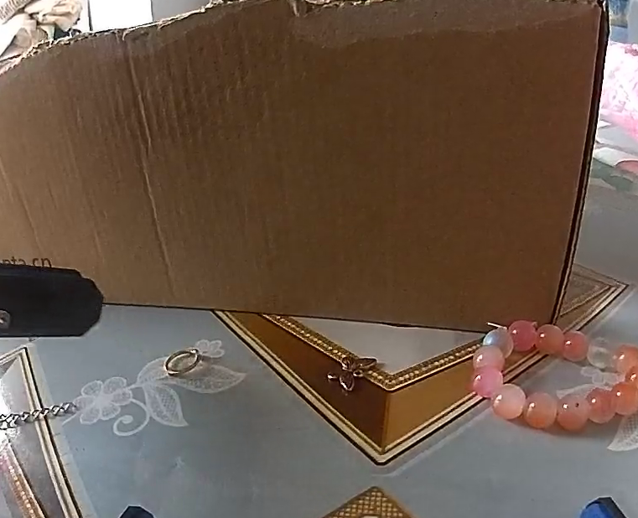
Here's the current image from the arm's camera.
What distance separates the surface at (592,489) from the camera?
10.8 centimetres

What is the depth value of the surface at (513,1)?
11.6 centimetres

What's the z-distance of the surface at (532,314) from the camera?
16.1 centimetres

